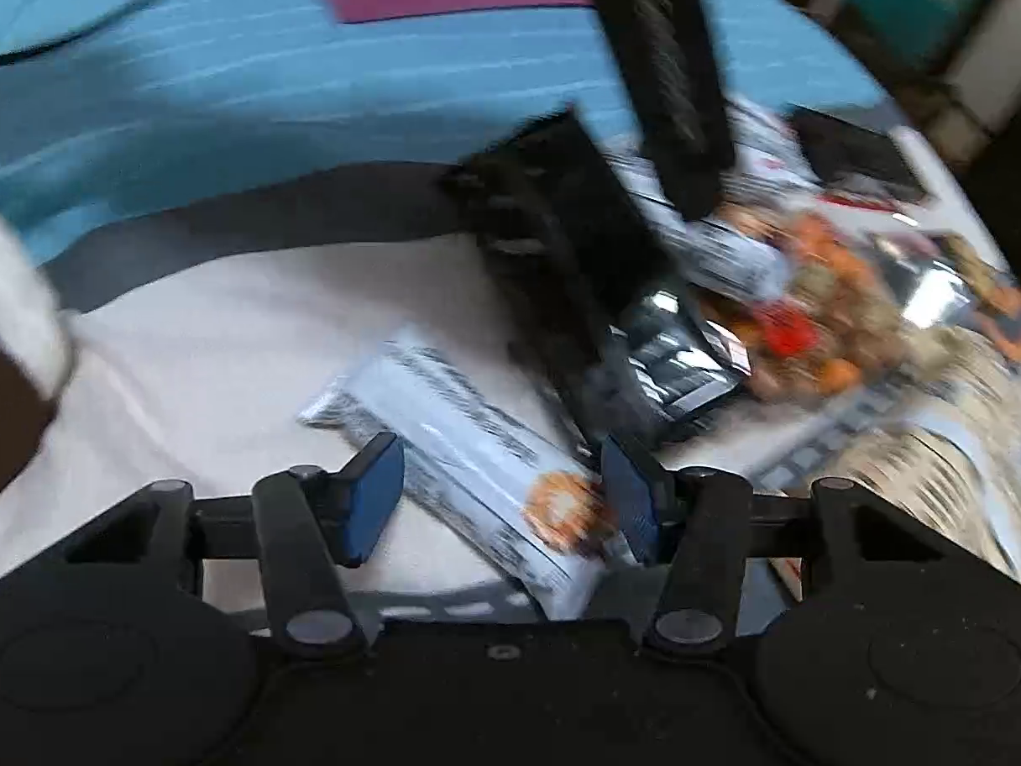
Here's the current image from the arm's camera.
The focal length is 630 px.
1. If the photo were a map with north at the top, would the black packet at pixel (611, 323) be north of the white cereal-bar packet at pixel (518, 498)?
Options: no | yes
yes
2. Trimming the image from the bottom edge upward, which of the black packet at pixel (611, 323) or the white cereal-bar packet at pixel (518, 498) stays visible longer?
Options: the white cereal-bar packet | the black packet
the black packet
